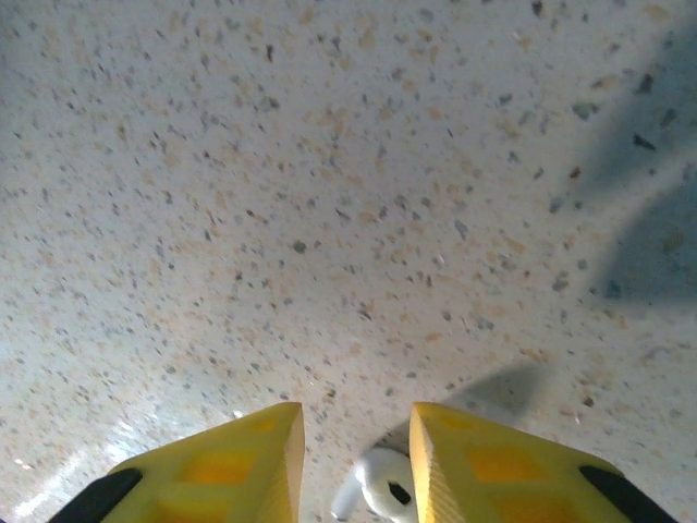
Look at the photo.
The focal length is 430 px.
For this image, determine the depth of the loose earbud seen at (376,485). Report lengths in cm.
Roughly 11.6 cm.

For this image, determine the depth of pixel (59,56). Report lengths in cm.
Roughly 13.2 cm.

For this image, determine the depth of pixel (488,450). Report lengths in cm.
Roughly 7.0 cm.

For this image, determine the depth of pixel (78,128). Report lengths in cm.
Roughly 13.6 cm.

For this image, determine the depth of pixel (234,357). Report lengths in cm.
Roughly 13.2 cm.

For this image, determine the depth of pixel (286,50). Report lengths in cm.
Roughly 10.1 cm.

